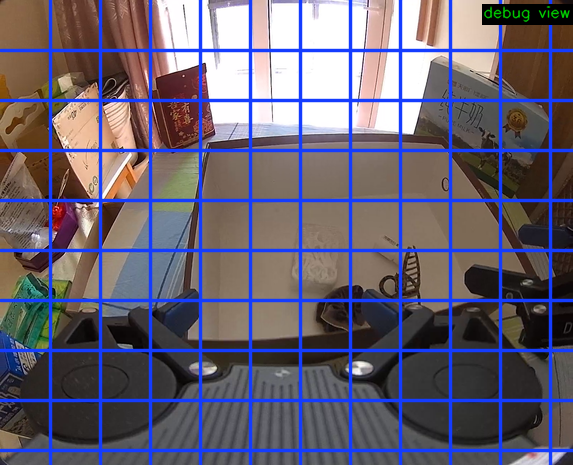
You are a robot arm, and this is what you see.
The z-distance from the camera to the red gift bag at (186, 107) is 17.7 in.
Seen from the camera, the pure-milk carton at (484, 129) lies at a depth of 15.2 in.
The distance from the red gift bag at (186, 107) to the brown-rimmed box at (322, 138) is 11.3 in.
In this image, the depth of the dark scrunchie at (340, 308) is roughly 10.3 in.
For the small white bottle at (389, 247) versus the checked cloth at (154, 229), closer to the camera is the small white bottle.
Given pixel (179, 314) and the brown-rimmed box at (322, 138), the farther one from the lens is the brown-rimmed box at (322, 138).
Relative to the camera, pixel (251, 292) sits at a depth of 12.3 in.
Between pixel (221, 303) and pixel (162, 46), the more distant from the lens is pixel (162, 46).
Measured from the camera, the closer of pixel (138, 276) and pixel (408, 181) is pixel (138, 276).
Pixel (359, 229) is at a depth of 14.6 in.
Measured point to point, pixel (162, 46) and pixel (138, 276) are 50.7 in apart.
